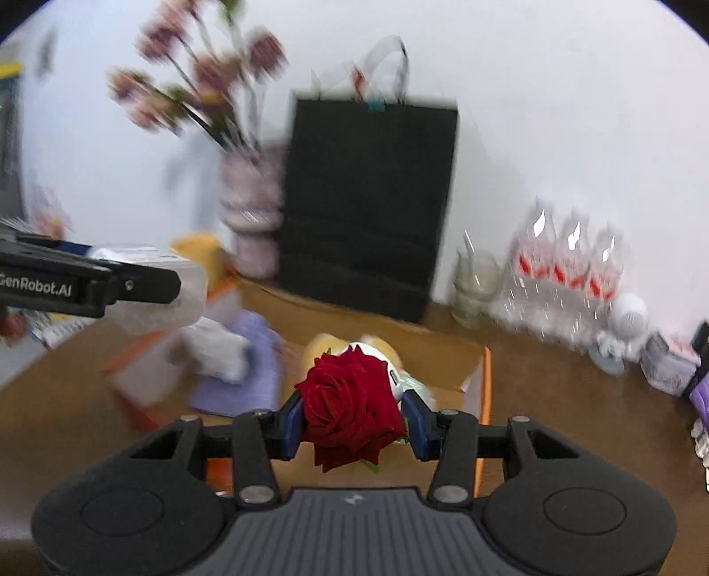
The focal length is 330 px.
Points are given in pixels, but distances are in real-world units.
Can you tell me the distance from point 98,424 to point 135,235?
82.9cm

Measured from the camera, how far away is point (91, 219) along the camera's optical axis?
37.71 inches

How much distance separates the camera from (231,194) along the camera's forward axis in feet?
1.678

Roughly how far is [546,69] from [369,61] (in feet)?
0.959

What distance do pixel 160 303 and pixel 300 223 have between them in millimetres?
381

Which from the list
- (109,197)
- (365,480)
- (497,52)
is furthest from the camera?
(109,197)

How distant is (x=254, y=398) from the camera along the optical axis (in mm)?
325

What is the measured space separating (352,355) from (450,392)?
0.275m

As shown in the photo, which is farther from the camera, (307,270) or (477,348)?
(307,270)

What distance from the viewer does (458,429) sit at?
0.085 m

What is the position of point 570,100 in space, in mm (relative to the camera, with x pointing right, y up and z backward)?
(331, 338, -343)

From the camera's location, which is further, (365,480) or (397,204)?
(397,204)

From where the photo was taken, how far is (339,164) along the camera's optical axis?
437 millimetres

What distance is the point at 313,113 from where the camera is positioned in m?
0.415

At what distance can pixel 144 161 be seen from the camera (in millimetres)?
724

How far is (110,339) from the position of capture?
0.396m

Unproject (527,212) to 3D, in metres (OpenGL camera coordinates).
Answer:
(0.278, 0.173, -0.465)

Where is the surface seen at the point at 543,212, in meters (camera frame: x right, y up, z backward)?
(0.287, 0.164, -0.425)

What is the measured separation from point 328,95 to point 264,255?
0.307m

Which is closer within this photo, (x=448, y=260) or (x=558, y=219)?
(x=558, y=219)

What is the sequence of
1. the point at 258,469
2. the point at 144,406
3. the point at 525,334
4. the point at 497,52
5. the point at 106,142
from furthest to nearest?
the point at 106,142 > the point at 525,334 > the point at 497,52 > the point at 144,406 > the point at 258,469

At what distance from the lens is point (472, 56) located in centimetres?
37.1

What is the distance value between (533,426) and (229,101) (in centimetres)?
52.3
